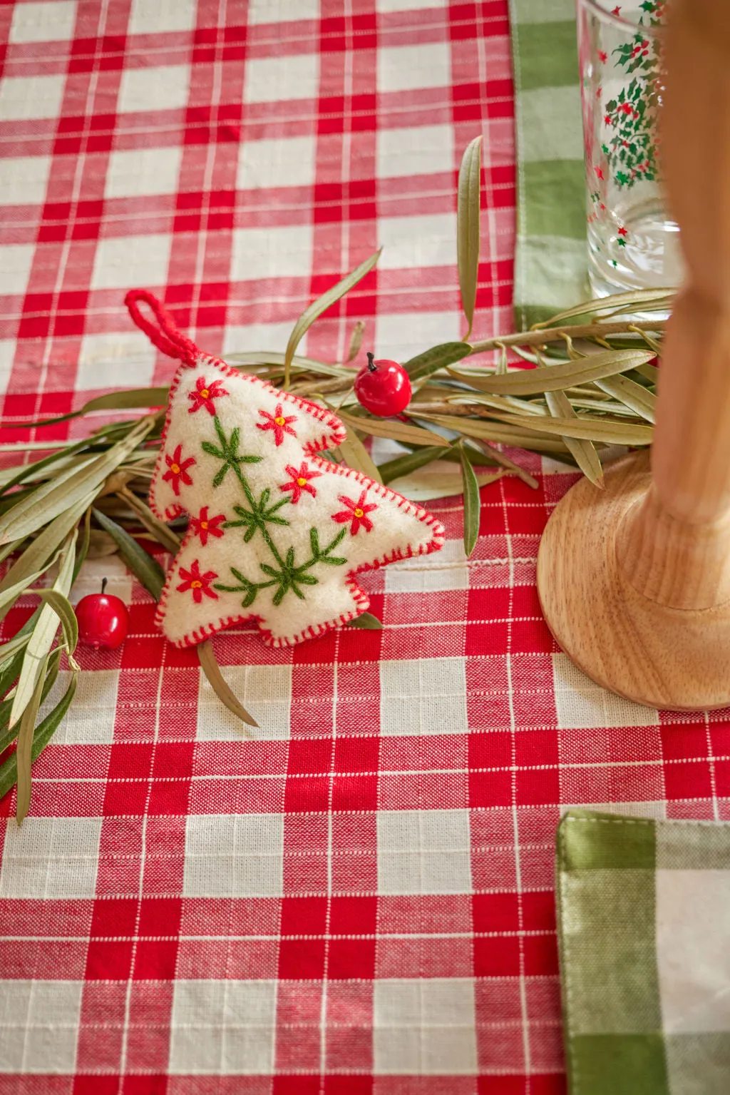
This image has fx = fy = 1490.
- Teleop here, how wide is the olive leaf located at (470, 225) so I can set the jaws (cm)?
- 0.7 cm.
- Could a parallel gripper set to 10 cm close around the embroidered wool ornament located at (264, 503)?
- Yes.
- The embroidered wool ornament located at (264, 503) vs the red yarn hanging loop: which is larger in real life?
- The embroidered wool ornament.
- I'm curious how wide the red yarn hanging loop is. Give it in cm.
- 0.9 cm.
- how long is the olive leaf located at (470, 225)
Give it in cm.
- 6.0 cm.
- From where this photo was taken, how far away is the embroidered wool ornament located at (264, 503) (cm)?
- 42.8 cm.
